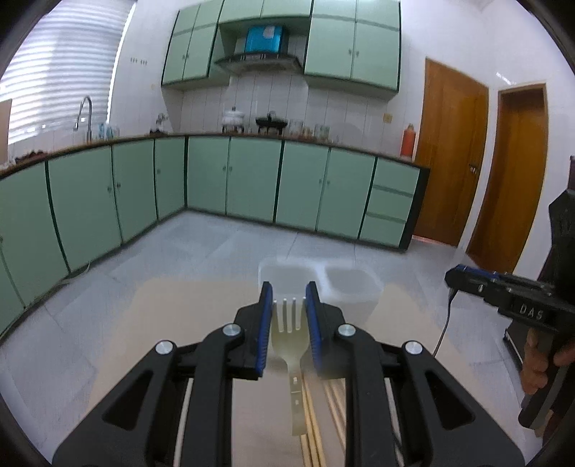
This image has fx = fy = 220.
How far is the point at (350, 249) beyond the point at (177, 288) as seen from the camera? Tell me briefly.

About 1.36 m further away.

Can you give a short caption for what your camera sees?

A robot gripper at work in a green-cabinet kitchen

How far is the wooden door seen at (449, 155) beyond the point seen at (289, 338) as seen from the camera? Answer in a sentence.

It's 1.65 m farther away.

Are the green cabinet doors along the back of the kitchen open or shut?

The green cabinet doors are shut.

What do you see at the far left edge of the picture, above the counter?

A window with blinds

How much distance separates the camera from the point at (146, 163)? Answer in a sentence.

Its depth is about 1.35 m.

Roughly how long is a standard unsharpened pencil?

About 19 centimetres

